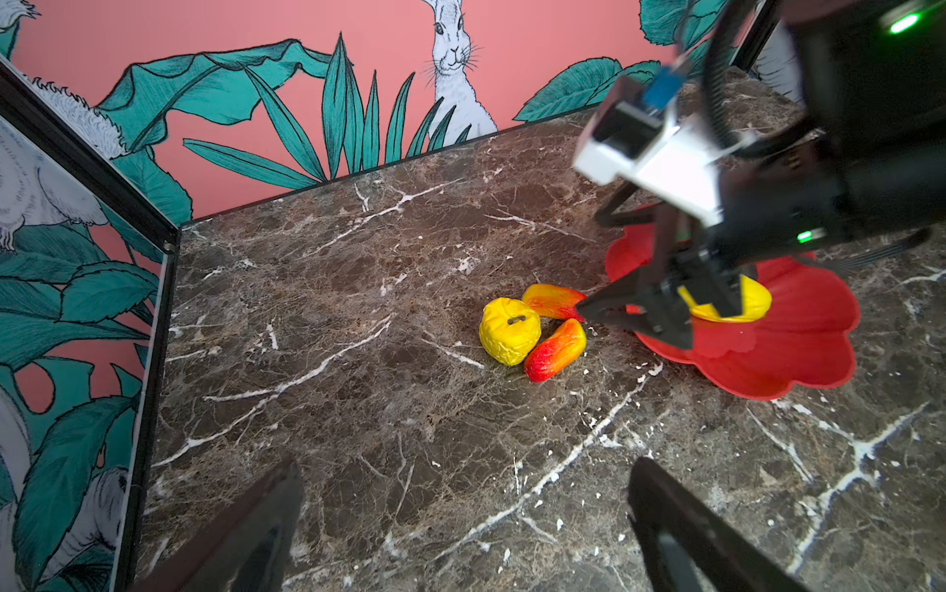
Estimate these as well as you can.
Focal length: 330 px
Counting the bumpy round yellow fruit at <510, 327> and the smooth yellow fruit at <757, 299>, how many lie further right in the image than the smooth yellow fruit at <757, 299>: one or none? None.
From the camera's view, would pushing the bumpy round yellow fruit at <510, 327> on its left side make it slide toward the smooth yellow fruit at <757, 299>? Yes.
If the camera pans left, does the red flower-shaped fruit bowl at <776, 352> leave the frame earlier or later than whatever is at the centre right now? Earlier.
